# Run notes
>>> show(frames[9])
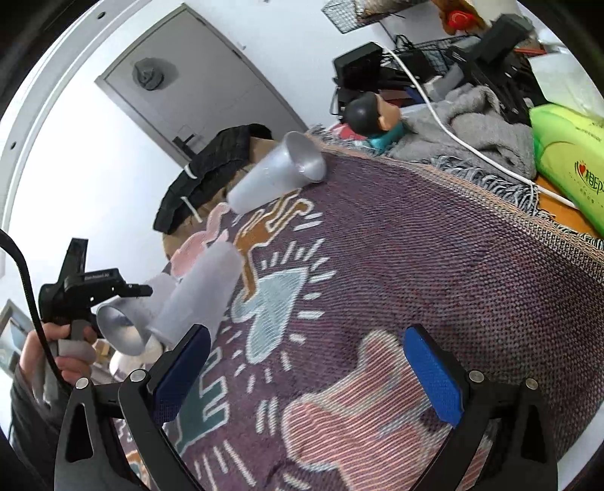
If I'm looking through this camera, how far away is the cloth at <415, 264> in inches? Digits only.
6.3
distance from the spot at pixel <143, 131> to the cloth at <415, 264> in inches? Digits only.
72.5
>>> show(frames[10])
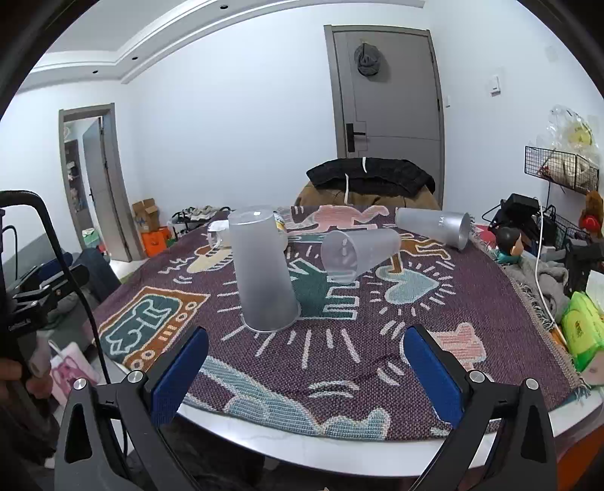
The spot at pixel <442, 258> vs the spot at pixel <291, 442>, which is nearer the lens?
spot at pixel <291, 442>
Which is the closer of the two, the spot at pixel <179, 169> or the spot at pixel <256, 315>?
spot at pixel <256, 315>
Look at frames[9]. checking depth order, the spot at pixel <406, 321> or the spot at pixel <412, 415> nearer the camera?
spot at pixel <412, 415>
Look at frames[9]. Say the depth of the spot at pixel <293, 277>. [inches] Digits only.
9.6
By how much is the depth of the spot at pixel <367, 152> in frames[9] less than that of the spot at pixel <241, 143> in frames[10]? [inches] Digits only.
60.4
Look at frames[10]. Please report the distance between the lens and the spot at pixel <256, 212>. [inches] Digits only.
10.5
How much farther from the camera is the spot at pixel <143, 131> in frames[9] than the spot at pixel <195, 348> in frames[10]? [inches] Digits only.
42.5
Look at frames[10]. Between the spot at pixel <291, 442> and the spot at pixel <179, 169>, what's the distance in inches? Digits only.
99.9
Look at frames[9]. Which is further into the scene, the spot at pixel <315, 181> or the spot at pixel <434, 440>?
spot at pixel <315, 181>
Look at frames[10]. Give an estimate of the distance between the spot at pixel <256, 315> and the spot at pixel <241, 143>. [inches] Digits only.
76.8
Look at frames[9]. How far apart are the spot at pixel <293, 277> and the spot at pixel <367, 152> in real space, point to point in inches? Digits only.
7.8
